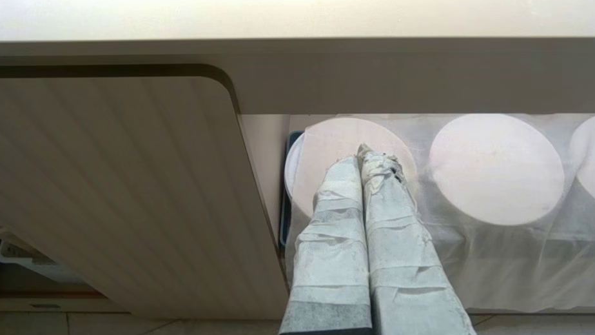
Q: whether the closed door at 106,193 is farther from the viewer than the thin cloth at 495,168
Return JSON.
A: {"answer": false}
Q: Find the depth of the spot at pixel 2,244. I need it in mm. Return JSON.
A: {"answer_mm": 977}
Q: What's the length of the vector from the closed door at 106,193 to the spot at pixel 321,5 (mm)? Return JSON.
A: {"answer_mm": 364}
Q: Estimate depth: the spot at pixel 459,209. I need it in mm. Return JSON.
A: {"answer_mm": 698}
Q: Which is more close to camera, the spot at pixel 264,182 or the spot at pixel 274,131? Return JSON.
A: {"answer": "spot at pixel 264,182"}
